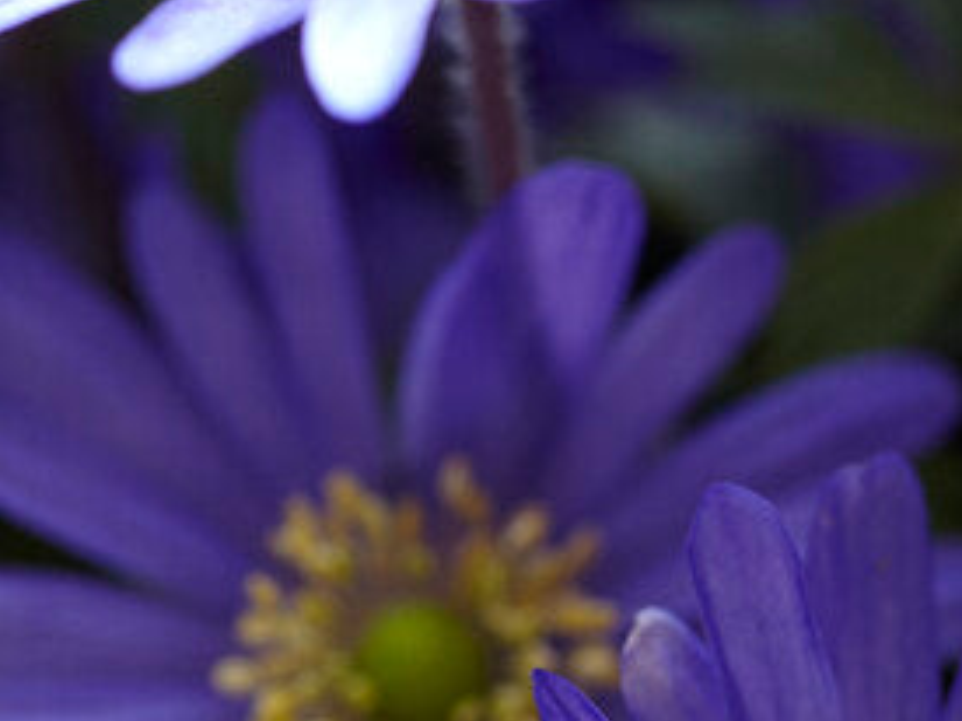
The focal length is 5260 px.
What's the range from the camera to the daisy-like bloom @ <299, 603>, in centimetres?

roughly 18.0 cm

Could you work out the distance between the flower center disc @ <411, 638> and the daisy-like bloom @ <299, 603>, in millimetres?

roughly 5 mm

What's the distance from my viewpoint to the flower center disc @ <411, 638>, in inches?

roughly 7.0 in

